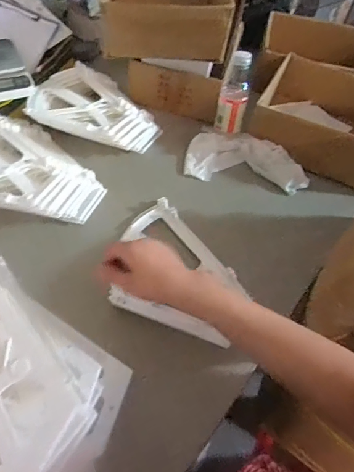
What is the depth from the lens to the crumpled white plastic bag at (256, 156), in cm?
84.0
